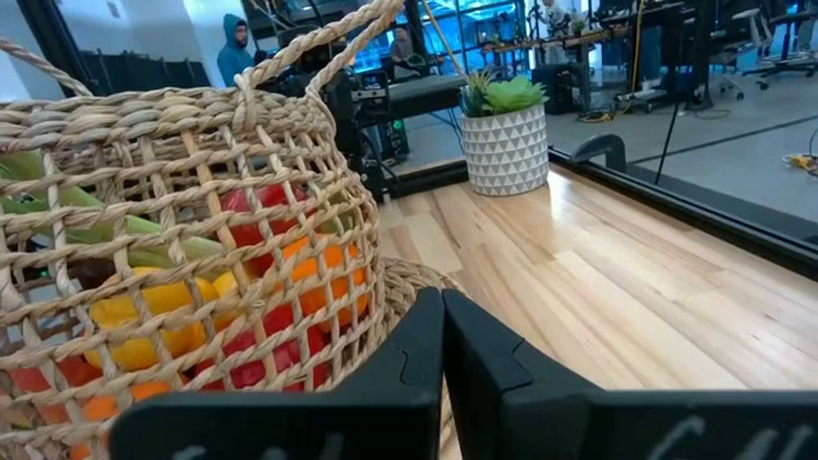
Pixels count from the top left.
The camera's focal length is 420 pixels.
select one, left or right: which side of the red fruit at (271,196) is the white patterned pot at (504,138) on in the picture?
A: right
B: left
Answer: A: right
Is the measured width of the white patterned pot at (504,138) below 230 mm?
A: No
B: Yes
Answer: B: Yes
Which way does the white patterned pot at (504,138) need to move relative to the camera to reach the red fruit at (271,196), farther or closer?
A: closer
B: farther
Answer: A: closer
